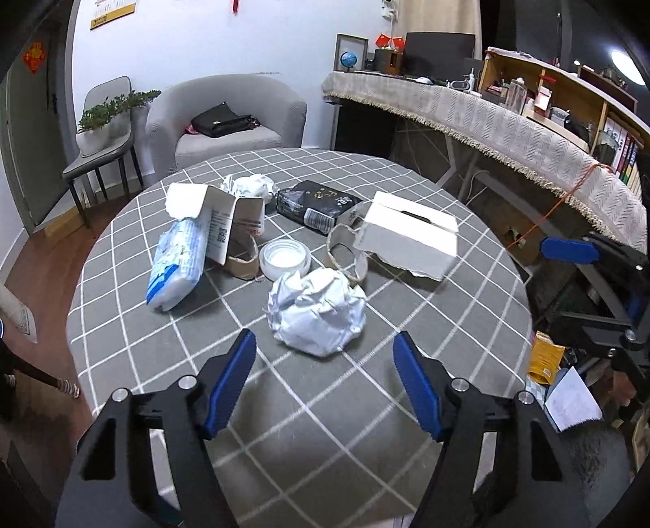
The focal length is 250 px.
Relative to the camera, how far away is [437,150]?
1265 mm

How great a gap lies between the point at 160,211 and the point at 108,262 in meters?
0.090

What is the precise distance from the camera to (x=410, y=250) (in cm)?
17.4

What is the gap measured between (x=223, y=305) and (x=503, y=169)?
1138mm

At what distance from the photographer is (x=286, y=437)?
0.108 m

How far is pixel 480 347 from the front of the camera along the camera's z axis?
6.08 inches

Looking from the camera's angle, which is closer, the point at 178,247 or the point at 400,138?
the point at 178,247

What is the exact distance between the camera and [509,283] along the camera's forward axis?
208 millimetres

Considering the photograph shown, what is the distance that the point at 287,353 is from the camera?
144 mm

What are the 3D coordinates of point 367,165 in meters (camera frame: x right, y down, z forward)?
(0.073, -0.168, 0.377)

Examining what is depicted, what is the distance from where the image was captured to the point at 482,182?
0.926 metres

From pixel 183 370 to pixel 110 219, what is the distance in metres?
1.541

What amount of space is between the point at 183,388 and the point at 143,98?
4.983 ft

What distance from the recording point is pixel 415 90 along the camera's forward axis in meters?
0.801

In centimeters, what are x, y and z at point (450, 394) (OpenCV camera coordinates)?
(4.4, 4.3, 7.0)

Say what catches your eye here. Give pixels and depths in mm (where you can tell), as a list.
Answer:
- torn white cardboard box [406,240]: 171 mm
- black packet [317,203]: 226 mm
- white grid [406,325]
- round white plastic lid [284,258]: 183 mm

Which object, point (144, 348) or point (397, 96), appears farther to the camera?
point (397, 96)

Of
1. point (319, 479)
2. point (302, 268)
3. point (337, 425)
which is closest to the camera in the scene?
point (319, 479)
